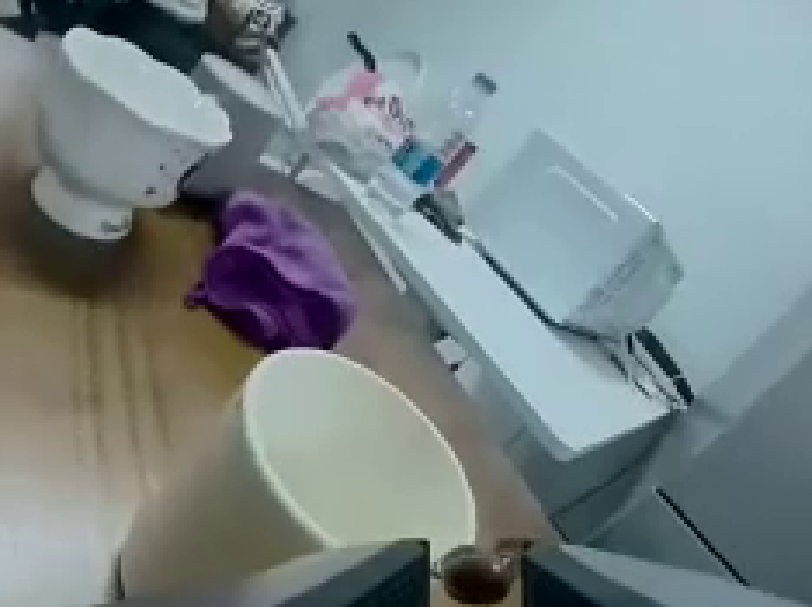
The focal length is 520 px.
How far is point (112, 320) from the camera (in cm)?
22.2
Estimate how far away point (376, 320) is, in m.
0.46
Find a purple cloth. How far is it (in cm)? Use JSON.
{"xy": [272, 279], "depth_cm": 30.2}
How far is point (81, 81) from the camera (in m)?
0.19
